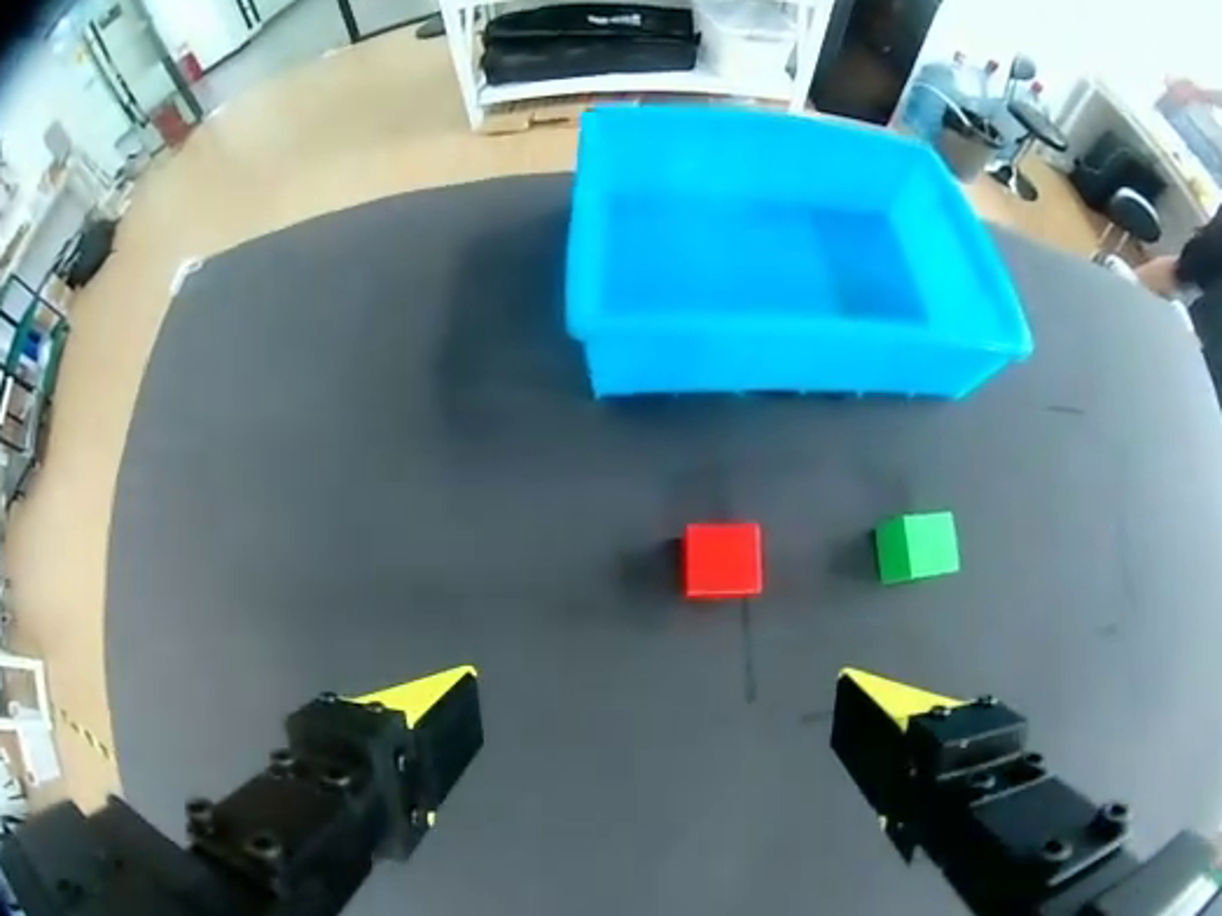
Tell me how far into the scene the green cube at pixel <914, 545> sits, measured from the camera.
7.9 inches

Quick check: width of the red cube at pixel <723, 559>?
1.3 inches

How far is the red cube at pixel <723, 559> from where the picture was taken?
7.8 inches

